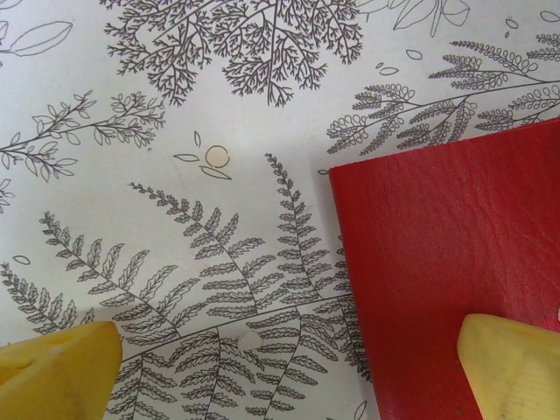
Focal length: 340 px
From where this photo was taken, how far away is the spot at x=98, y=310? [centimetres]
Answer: 10.4 cm.
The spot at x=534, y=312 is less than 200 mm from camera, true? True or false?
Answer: True.
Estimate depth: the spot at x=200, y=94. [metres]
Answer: 0.108 m.
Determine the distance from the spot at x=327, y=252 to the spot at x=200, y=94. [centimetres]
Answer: 6.4 cm.
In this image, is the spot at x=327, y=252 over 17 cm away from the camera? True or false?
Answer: False.
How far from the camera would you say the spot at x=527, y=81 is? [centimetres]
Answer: 11.1 cm.
